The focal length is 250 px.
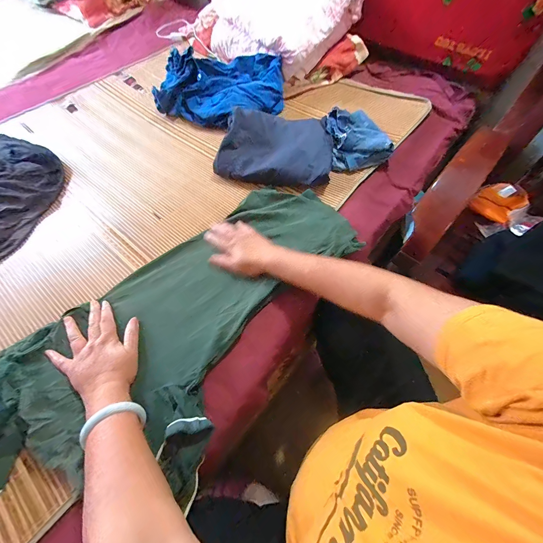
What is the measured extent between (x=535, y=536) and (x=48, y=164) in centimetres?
96.5

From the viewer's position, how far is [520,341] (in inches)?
8.50

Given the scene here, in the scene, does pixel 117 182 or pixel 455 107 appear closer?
pixel 117 182

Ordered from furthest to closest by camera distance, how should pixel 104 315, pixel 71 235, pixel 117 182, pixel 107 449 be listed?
pixel 117 182 → pixel 71 235 → pixel 104 315 → pixel 107 449

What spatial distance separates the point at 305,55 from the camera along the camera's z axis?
766 millimetres

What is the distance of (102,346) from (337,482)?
38.9 cm

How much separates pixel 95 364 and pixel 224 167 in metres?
0.487

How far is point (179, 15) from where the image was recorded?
1077mm

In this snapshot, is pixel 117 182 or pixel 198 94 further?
pixel 198 94

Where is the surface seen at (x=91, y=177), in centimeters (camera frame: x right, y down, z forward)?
(-46.9, -24.6, 65.1)

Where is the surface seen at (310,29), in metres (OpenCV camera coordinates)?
(0.117, -0.727, 0.751)

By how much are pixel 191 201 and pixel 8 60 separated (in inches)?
48.60

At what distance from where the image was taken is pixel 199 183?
2.104 ft

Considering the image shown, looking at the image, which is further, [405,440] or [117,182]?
[117,182]

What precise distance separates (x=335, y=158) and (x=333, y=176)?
0.055m

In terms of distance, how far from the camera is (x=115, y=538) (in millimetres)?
207

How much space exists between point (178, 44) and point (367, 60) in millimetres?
754

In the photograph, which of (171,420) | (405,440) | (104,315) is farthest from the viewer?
(104,315)

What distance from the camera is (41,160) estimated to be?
627mm

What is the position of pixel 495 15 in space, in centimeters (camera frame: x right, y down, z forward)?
(62.4, -71.4, 69.8)

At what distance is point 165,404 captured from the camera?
1.243ft

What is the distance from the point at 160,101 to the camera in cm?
75.0

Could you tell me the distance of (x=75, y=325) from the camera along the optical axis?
43.4 centimetres
